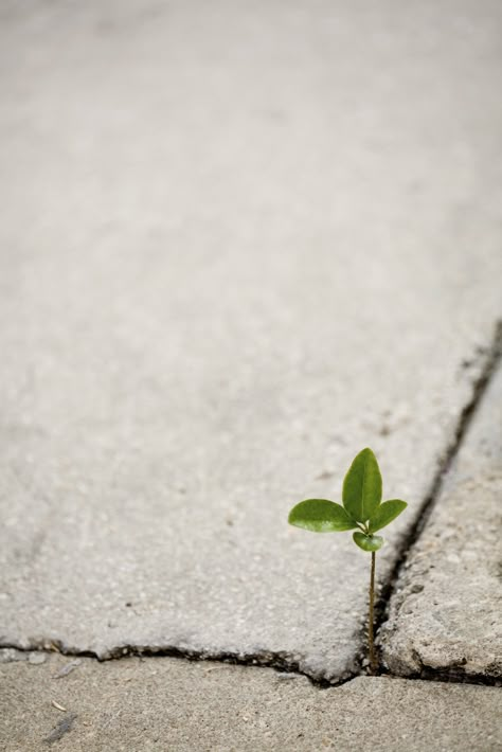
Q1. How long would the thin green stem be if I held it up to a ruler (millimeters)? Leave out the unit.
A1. 54

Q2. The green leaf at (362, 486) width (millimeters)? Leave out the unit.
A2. 16

